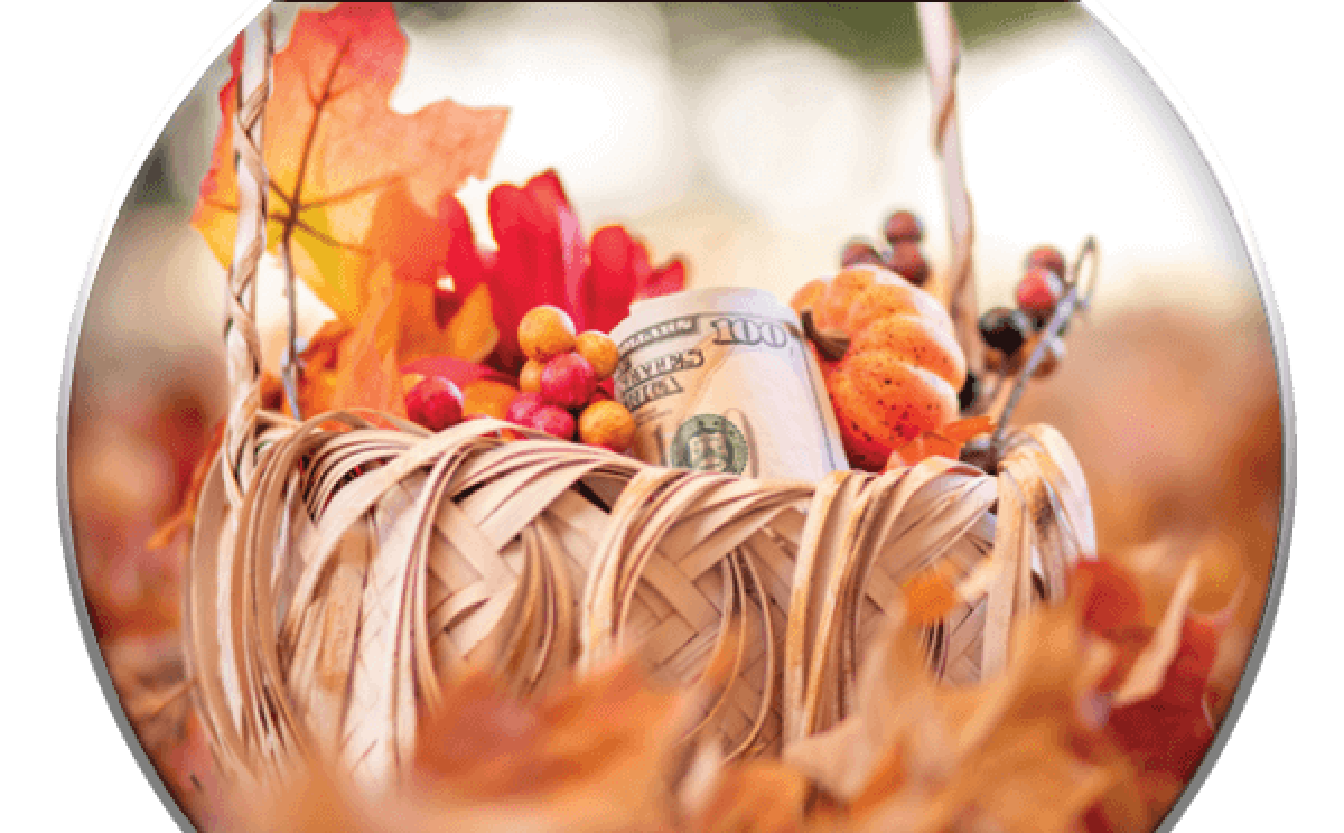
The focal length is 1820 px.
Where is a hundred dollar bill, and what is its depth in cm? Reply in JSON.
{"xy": [726, 386], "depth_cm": 37.9}
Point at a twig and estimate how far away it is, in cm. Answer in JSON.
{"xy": [1049, 334], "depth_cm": 43.4}
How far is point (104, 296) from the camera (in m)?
0.389
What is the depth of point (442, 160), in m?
0.448
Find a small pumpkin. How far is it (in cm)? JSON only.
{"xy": [881, 359], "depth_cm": 41.2}
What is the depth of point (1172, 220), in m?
0.408
